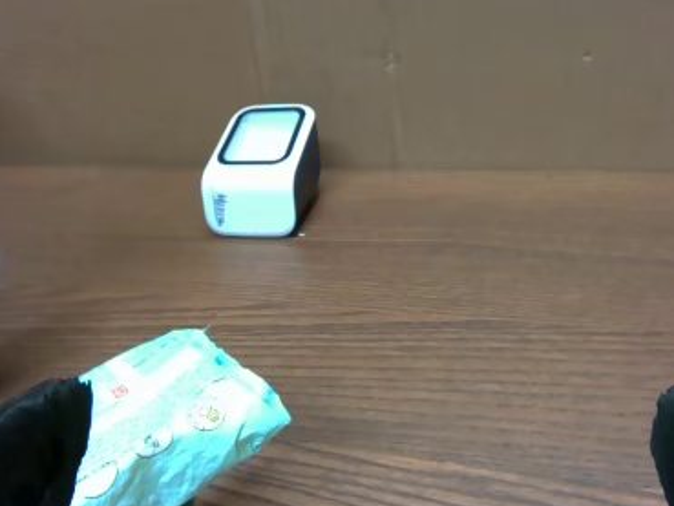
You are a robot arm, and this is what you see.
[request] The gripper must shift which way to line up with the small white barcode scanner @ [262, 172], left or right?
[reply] Left.
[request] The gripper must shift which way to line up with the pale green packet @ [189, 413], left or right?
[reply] Left.
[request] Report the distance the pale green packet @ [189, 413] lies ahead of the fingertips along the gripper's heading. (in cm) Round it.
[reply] 9 cm.
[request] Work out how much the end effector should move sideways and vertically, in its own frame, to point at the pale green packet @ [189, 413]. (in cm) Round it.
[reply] Left: 7 cm, down: 9 cm.
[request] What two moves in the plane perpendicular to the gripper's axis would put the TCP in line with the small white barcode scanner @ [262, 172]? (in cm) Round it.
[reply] Left: 10 cm, down: 13 cm.
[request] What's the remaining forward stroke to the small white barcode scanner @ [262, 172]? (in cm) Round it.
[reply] 41 cm.
